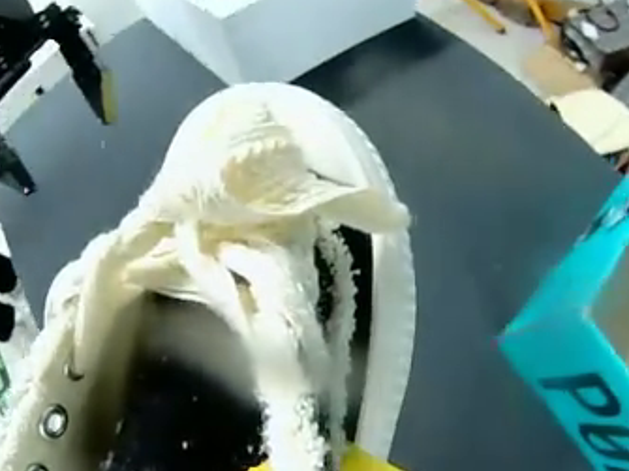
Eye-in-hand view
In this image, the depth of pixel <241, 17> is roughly 36.4 cm.
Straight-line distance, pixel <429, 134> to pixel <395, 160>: 5.7 cm.
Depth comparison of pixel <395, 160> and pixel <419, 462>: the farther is pixel <395, 160>.
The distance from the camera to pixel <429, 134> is 43.6 cm.
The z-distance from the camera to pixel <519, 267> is 36.4 cm.
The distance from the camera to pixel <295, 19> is 41.1 cm.
